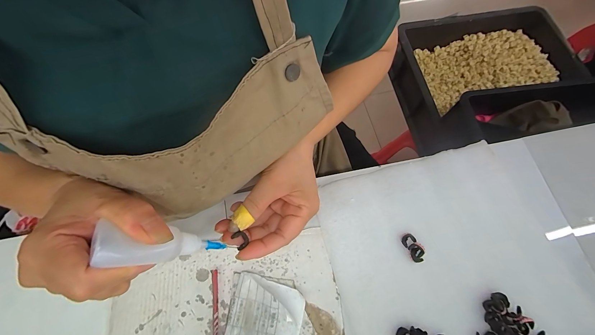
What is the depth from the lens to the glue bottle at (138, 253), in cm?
18.4
